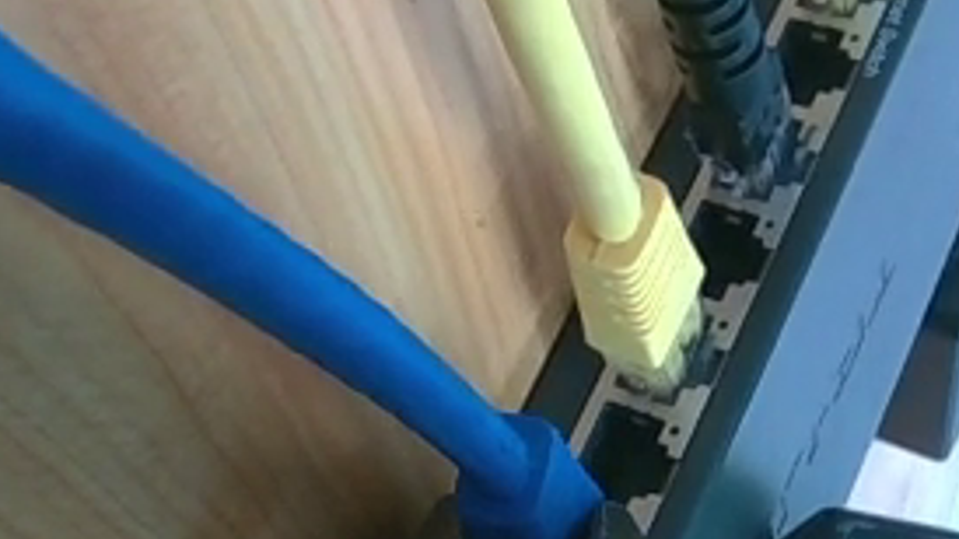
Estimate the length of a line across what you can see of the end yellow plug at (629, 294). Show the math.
True size: about 1.4 cm
Edges: (584, 316), (698, 263)
Size in the image = sqrt((698 - 584)^2 + (316 - 263)^2) = 126 px
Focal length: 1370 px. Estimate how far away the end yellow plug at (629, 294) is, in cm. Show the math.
Depth = focal length * true size / size in the image = 1370 * 1.4 / 126 = 15.2 cm
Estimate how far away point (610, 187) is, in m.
0.134
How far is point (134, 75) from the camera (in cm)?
8.9
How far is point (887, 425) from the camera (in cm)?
35.5
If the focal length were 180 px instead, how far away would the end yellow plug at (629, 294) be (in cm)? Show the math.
Depth = focal length * true size / size in the image = 180 * 1.4 / 126 = 2.0 cm
